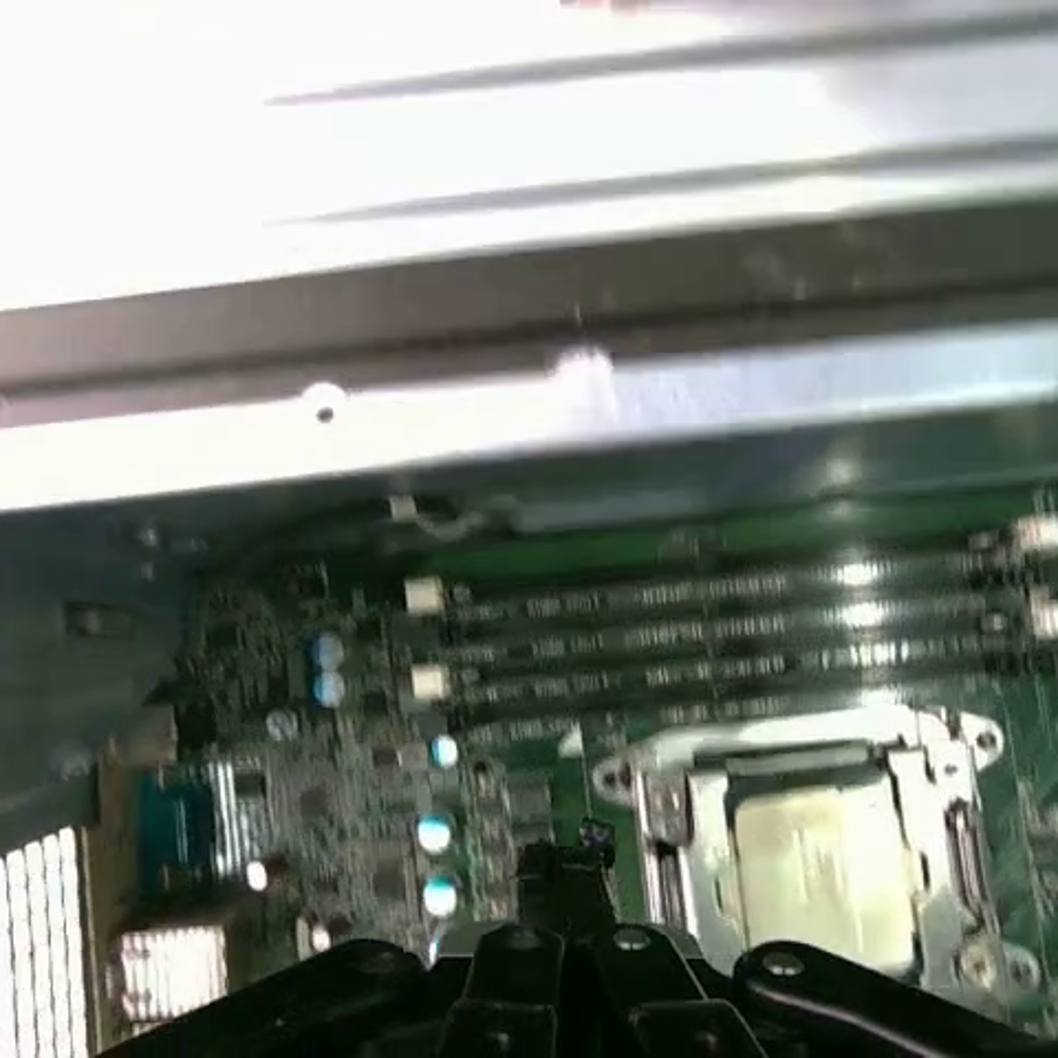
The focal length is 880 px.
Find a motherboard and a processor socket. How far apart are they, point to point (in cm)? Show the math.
Motherboard: at (898, 737), depth ≈ 21.8 cm
Processor socket: at (825, 827), depth ≈ 21.1 cm
Offset in the image plane ≈ 2.9 cm
Depth offset = 21.8 - 21.1 = 0.7 cm
Total distance = sqrt(offset in the image plane^2 + depth offset^2) = sqrt(2.9^2 + 0.7^2) = 3.0 cm
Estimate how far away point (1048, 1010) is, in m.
0.213
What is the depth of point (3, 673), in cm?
12.2
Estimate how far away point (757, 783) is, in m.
0.214
